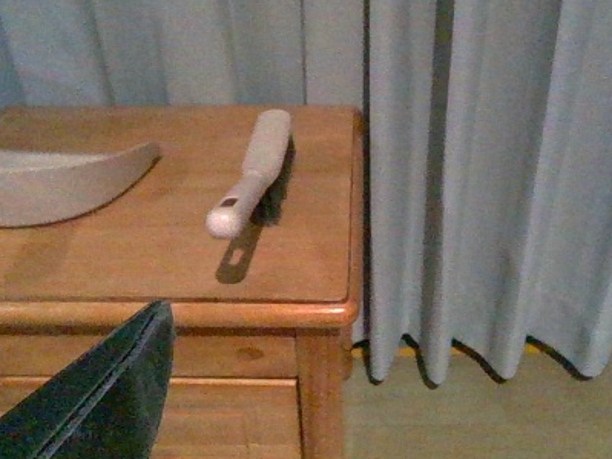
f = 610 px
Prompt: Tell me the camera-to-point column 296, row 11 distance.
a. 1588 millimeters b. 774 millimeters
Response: b. 774 millimeters

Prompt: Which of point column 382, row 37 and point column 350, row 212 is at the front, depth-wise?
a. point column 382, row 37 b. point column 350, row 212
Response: b. point column 350, row 212

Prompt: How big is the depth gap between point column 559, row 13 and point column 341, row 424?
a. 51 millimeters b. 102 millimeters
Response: b. 102 millimeters

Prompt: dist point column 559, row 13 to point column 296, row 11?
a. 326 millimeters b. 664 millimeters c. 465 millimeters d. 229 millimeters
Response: a. 326 millimeters

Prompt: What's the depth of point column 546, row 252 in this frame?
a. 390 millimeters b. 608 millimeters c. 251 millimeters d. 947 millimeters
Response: d. 947 millimeters

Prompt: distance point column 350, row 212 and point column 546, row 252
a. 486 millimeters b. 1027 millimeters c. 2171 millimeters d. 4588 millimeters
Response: a. 486 millimeters

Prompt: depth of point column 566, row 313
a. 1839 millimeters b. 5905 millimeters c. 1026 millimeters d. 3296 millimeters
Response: c. 1026 millimeters

